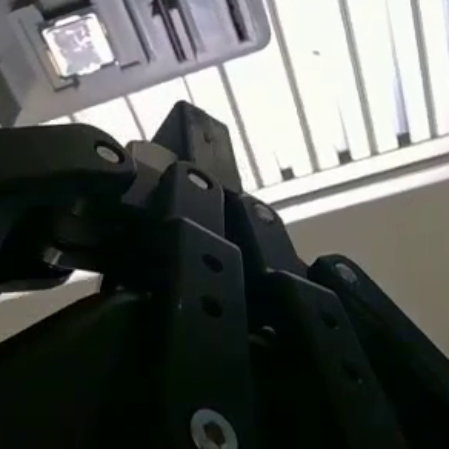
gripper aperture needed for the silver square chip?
Best guess: 3.5 centimetres.
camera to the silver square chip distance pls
34.8 centimetres.
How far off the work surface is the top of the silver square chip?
Its top is 1.9 centimetres up.
